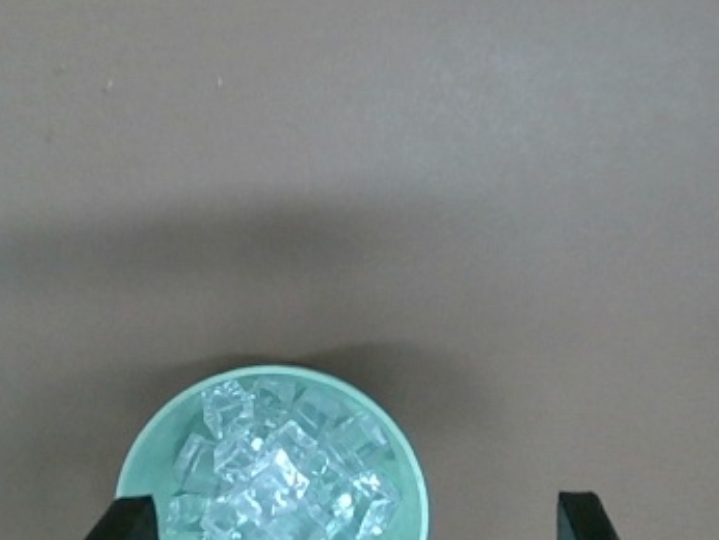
Taking depth into account, what's the distance between point x=233, y=460 and point x=379, y=77 in cm? Answer in JSON.

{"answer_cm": 19.2}

How far off is point x=404, y=11 from whoever took this picture in cm? Answer in JSON.

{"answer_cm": 38.1}

Let me know the depth of point x=98, y=113. Answer in cm. Answer in JSON.

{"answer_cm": 38.9}

Depth to point x=638, y=289, please. Answer in cm. Answer in JSON.

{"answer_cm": 39.5}

Camera distance of point x=379, y=77 in cm? Answer in JSON.

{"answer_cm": 38.5}

